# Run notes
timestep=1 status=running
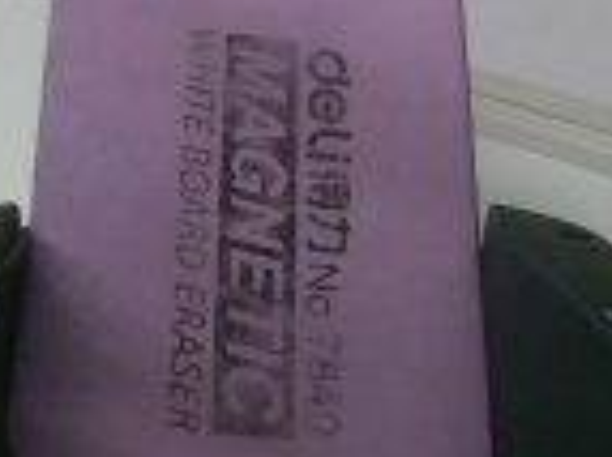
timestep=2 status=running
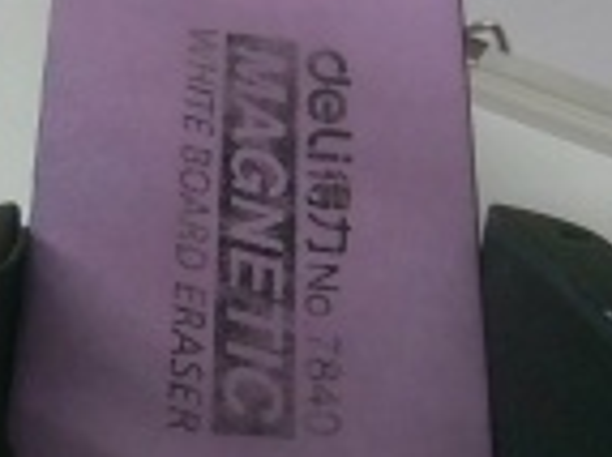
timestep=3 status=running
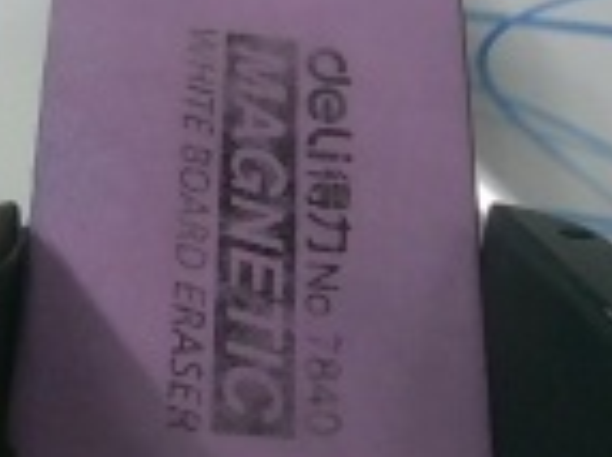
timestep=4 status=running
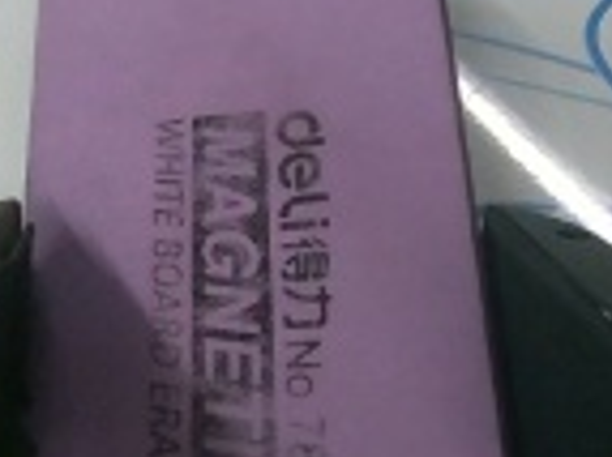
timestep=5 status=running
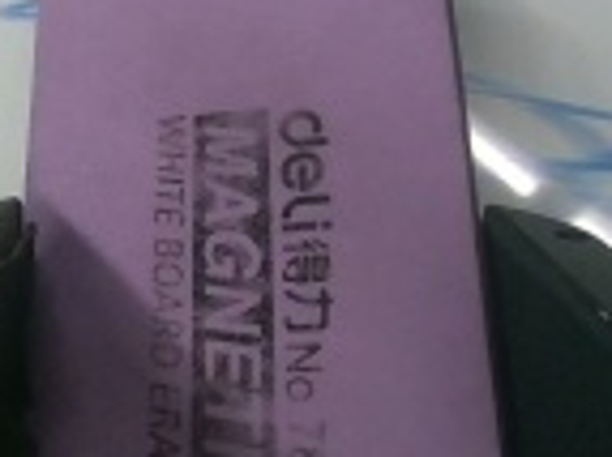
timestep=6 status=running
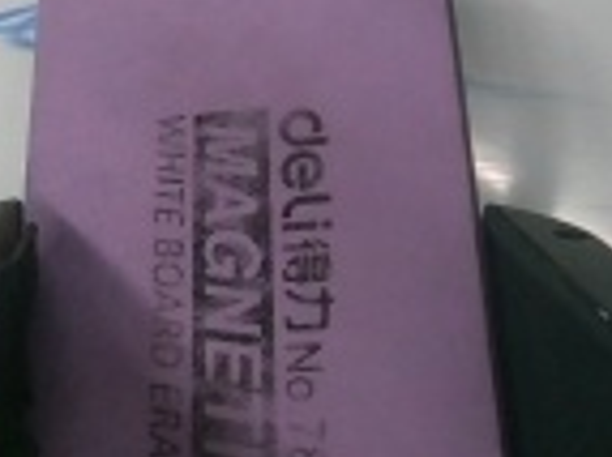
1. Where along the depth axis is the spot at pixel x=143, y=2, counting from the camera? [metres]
~0.098 m.
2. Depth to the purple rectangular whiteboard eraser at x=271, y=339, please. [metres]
~0.085 m.
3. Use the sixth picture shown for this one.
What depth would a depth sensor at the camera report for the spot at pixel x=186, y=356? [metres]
~0.086 m.
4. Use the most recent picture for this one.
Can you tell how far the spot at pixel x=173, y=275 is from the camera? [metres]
~0.088 m.
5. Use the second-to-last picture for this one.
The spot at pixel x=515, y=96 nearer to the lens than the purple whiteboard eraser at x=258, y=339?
No.
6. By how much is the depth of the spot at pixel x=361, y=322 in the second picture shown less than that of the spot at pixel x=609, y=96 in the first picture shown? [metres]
0.150 m.
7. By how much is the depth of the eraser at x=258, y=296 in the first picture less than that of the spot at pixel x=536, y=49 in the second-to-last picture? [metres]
0.044 m.
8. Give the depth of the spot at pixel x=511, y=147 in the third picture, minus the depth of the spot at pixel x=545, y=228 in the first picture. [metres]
0.055 m.
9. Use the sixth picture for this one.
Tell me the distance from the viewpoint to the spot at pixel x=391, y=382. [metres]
~0.083 m.
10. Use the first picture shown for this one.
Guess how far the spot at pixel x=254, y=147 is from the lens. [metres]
~0.097 m.
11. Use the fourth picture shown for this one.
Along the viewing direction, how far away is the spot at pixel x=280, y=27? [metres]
~0.095 m.
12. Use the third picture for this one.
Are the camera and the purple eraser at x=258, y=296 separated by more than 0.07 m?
Yes.
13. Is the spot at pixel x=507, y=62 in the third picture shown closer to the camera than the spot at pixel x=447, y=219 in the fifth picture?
No.
